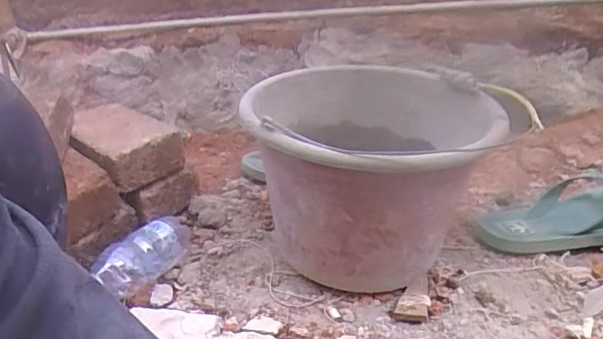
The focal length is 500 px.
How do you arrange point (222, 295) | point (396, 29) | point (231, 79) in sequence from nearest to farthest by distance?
point (222, 295)
point (396, 29)
point (231, 79)

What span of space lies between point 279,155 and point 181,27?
4.004ft

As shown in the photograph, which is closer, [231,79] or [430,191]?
[430,191]

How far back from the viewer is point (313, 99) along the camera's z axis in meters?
0.664

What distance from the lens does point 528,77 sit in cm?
142.7

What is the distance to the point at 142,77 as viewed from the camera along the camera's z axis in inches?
65.38

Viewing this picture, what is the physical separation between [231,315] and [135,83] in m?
1.261

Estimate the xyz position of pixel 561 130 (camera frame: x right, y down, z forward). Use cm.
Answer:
(46.0, -6.9, 93.4)

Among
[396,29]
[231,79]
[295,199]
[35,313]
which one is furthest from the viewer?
[231,79]

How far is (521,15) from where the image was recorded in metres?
1.469

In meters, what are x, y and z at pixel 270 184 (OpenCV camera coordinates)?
(-0.033, 0.016, 0.544)

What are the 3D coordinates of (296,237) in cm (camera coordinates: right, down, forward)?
(-0.6, 7.5, 55.7)

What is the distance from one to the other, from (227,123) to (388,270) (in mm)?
1185

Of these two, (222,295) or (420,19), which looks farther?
(420,19)

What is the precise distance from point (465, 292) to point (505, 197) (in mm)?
234

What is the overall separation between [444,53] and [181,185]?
1.005 metres

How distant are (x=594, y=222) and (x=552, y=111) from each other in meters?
0.914

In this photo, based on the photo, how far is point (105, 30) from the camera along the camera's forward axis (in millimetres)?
1673

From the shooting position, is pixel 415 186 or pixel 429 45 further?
pixel 429 45

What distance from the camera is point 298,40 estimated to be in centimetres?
148.8

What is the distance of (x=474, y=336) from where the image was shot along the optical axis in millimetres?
505

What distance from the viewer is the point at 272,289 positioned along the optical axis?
0.593 m

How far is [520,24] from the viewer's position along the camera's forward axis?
144.3cm
